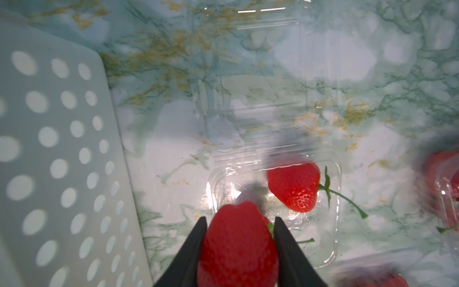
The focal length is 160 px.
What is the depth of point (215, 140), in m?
0.142
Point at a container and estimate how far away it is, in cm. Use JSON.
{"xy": [263, 51], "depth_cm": 12.7}
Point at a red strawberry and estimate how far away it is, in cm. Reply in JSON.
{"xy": [238, 260], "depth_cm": 6.8}
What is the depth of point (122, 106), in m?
0.128
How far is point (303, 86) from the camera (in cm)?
13.5
